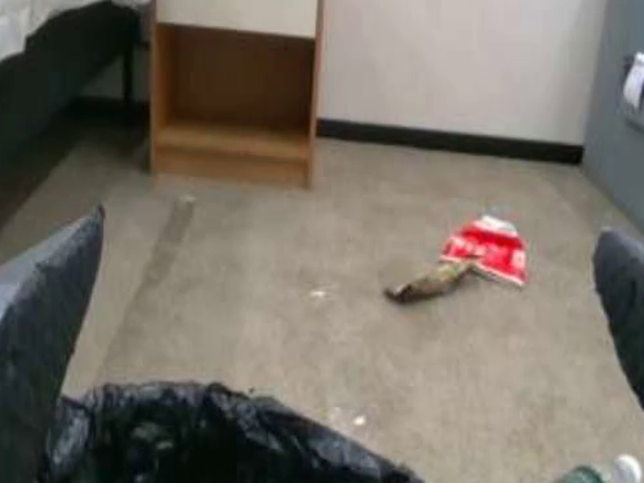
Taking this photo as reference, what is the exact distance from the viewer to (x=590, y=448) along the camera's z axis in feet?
2.86

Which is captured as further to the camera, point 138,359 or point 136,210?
point 136,210

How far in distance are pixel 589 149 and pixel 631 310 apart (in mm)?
1897

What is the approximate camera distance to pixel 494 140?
1.93m

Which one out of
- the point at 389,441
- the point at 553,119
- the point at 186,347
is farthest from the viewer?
the point at 553,119

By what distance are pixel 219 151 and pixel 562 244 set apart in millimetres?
799

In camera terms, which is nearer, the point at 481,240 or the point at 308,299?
the point at 308,299

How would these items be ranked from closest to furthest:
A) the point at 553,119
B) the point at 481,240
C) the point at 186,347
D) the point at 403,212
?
the point at 186,347 < the point at 481,240 < the point at 403,212 < the point at 553,119

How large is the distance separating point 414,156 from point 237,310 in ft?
3.09

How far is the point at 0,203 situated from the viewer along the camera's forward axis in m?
1.29

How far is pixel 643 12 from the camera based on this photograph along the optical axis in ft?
5.50

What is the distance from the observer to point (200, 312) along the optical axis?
3.388ft

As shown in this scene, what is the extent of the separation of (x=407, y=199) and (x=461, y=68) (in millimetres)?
468

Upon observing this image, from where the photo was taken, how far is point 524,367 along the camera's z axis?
101.5cm

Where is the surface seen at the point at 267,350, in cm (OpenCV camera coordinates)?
(-8.3, 12.3, 96.5)

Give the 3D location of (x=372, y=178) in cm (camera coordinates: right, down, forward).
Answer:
(12.7, -12.0, 166.7)

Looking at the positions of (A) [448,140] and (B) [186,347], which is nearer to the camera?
(B) [186,347]

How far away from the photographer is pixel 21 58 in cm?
93.6

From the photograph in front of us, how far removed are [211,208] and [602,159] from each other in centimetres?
108.3

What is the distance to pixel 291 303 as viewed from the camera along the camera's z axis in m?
1.09

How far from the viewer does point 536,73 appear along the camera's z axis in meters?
1.89

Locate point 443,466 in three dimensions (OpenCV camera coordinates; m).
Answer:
(0.151, 0.212, 0.808)

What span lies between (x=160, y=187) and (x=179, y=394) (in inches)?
44.27
